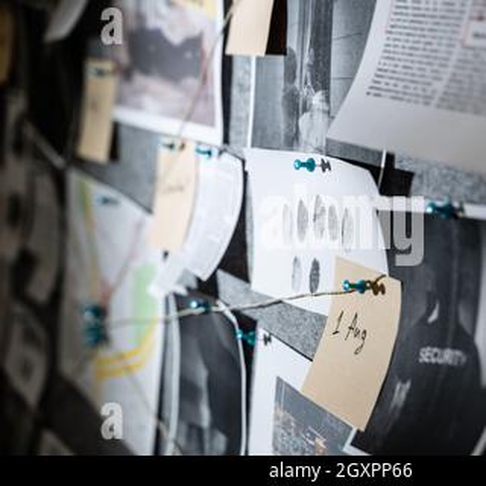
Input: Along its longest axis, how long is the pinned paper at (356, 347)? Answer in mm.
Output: 92mm.
